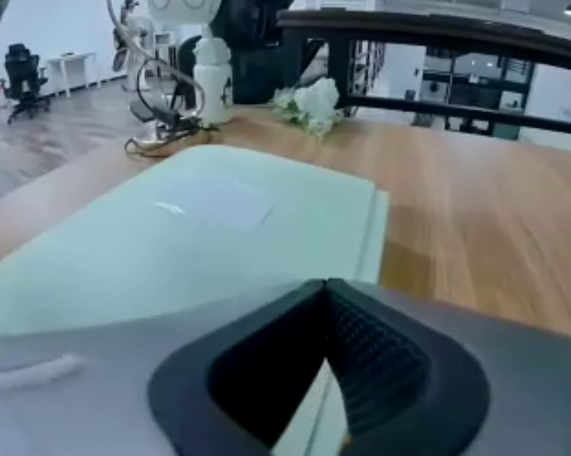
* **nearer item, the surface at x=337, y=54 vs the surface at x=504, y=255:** The surface at x=504, y=255
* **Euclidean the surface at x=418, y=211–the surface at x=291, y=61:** 61.9 centimetres
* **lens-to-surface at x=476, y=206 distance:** 33.6 centimetres
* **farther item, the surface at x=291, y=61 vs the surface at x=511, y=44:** The surface at x=291, y=61
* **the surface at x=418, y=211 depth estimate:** 33.4 centimetres
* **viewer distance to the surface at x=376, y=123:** 59.1 centimetres
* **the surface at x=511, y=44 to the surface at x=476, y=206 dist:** 51.1 centimetres
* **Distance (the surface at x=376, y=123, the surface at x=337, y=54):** 24.7 centimetres
